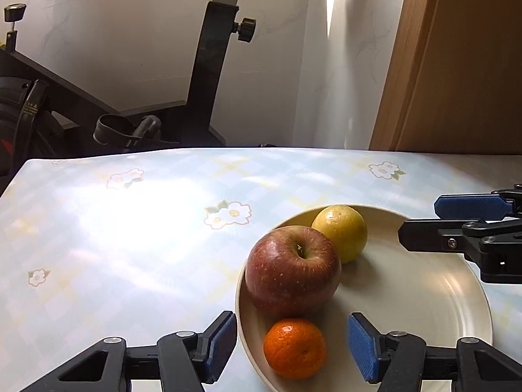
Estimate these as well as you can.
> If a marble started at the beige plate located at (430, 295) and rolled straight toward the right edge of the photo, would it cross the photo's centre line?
no
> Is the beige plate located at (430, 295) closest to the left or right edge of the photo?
right
